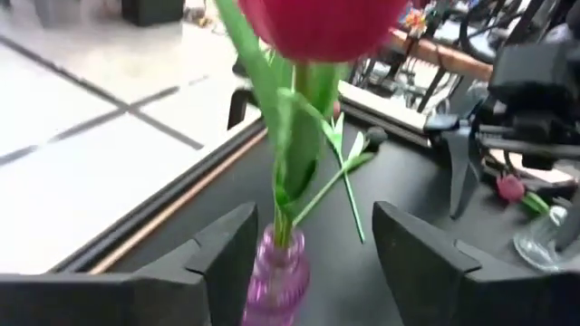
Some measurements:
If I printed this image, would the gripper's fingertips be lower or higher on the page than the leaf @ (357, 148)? Lower
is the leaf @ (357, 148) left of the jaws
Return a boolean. False
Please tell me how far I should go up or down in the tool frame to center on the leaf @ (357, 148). Down by 0.099 m
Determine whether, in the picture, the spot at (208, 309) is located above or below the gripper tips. Below
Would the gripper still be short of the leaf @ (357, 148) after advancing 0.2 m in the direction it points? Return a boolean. True
